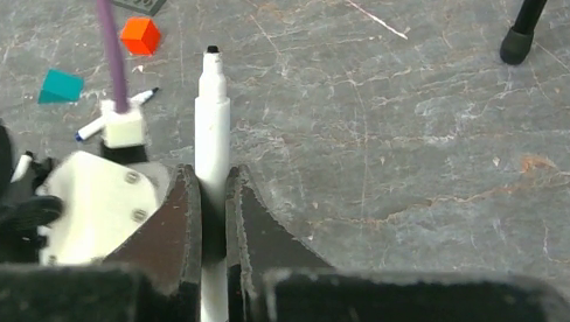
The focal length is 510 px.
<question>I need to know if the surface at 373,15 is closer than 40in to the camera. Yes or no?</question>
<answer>Yes.</answer>
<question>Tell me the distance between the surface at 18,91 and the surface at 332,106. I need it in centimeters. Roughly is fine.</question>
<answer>roughly 33cm</answer>
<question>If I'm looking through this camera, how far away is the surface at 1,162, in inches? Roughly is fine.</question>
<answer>About 7in.</answer>
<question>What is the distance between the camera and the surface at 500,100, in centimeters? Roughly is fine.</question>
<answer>Approximately 37cm.</answer>
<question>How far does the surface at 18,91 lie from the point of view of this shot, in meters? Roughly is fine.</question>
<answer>Somewhere near 0.49m.</answer>
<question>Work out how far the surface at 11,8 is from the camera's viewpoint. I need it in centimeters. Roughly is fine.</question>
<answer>Estimated at 56cm.</answer>
